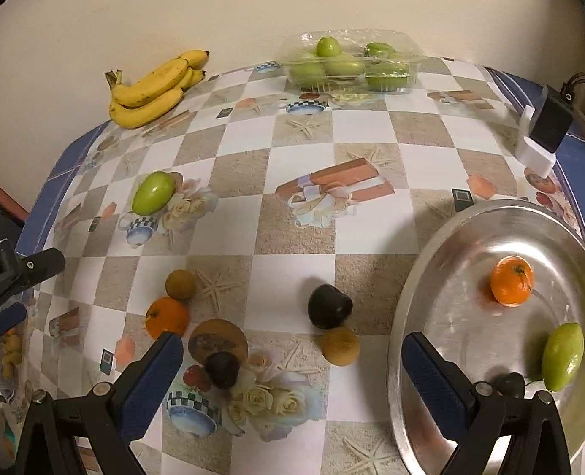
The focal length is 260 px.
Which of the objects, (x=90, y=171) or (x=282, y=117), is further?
(x=90, y=171)

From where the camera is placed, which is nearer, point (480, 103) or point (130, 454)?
point (130, 454)

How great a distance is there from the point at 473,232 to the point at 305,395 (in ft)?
0.56

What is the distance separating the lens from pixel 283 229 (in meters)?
0.22

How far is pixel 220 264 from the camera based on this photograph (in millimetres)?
215

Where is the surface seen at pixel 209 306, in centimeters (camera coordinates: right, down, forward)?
(-6.8, 5.6, 19.9)

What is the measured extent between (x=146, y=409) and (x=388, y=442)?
152mm

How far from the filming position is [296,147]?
0.26m

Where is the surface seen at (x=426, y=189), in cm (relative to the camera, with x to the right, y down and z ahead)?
(11.9, -4.5, 20.7)

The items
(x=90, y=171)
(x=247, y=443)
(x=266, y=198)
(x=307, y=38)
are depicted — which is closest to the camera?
(x=247, y=443)

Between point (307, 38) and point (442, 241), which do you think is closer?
point (442, 241)

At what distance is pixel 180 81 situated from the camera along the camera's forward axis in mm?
375

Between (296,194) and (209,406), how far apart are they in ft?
0.63

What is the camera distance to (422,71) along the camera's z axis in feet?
1.00

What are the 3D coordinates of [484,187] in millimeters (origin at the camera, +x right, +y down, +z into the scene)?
(184, -52, 195)

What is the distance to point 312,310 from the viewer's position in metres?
0.16

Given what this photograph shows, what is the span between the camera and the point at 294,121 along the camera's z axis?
0.926 ft

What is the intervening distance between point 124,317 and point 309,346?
0.607 feet

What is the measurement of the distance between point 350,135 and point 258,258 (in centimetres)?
16.0

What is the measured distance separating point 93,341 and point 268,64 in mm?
496

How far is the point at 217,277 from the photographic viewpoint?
21.0cm

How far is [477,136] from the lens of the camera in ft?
0.74

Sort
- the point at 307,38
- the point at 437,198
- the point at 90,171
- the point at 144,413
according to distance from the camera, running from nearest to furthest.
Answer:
the point at 144,413, the point at 437,198, the point at 307,38, the point at 90,171
